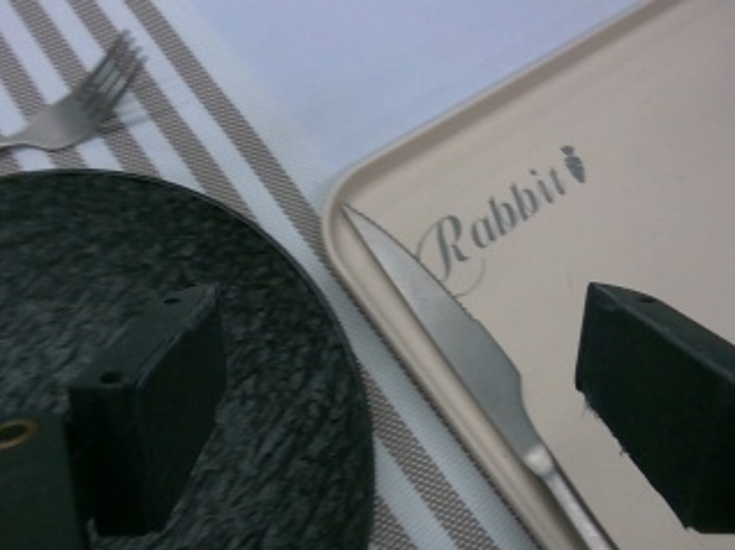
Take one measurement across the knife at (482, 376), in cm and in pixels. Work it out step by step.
Actual size ≈ 2.0 cm
Opposite edges: (468, 387), (507, 358)
Apparent size = √((507 − 468)² + (387 − 358)²) = 49 px
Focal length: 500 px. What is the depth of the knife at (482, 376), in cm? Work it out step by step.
Distance = focal length × actual size ÷ apparent size = 500 × 2.0 ÷ 49 = 20.4 cm
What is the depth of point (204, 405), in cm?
9.0
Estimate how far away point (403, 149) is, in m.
0.219
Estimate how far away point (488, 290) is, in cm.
20.7
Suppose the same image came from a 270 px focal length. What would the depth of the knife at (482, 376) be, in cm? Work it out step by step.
Distance = focal length × actual size ÷ apparent size = 270 × 2.0 ÷ 49 = 11.0 cm
